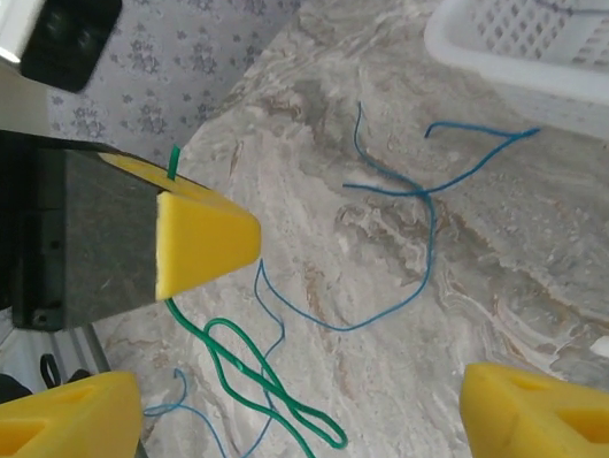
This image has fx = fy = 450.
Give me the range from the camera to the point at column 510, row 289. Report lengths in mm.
295 mm
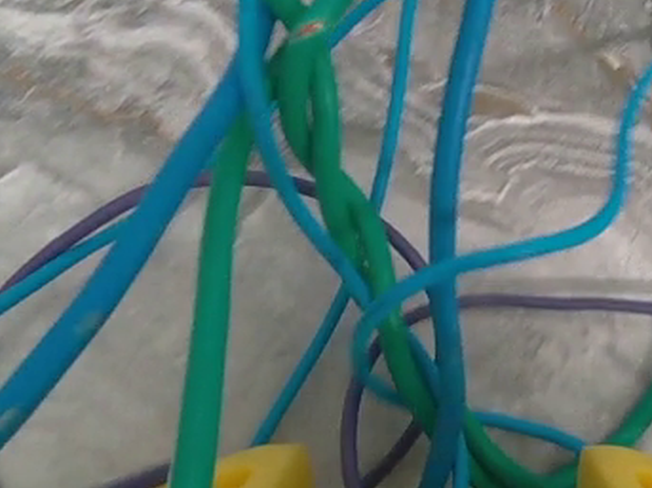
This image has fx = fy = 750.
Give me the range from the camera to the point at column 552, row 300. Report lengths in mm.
106 mm
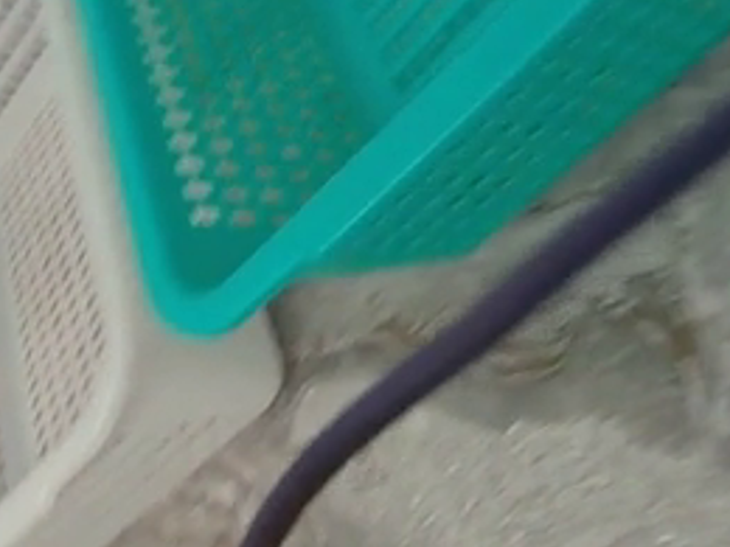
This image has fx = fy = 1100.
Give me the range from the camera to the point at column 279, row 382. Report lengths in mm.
420 mm
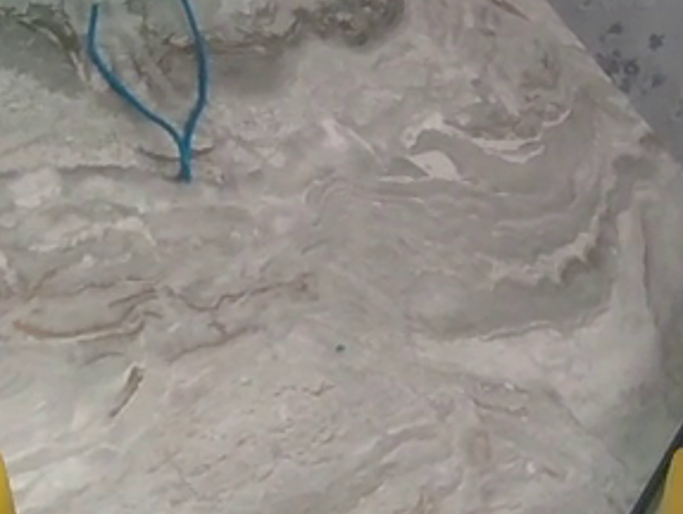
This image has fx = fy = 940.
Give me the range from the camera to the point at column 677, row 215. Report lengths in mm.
648 mm
